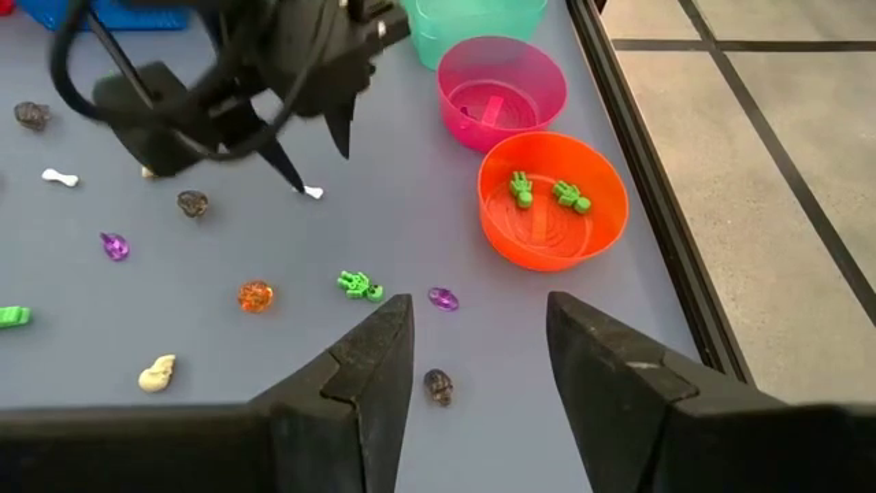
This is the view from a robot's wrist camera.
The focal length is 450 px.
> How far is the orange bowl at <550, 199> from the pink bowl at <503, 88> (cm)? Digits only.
13.6
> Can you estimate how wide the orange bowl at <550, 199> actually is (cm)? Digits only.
11.7
